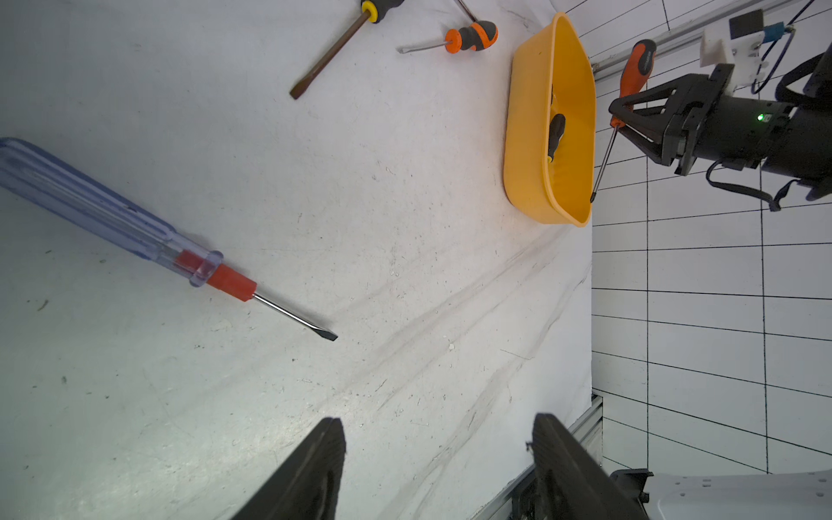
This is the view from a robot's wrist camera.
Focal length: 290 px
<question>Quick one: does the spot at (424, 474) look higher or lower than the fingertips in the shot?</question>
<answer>lower</answer>
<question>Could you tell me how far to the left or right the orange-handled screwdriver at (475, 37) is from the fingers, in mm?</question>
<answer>51 mm to the right</answer>
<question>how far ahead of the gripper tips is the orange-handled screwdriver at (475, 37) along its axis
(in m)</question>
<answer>about 0.315 m</answer>
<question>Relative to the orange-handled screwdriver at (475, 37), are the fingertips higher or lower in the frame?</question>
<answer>lower</answer>
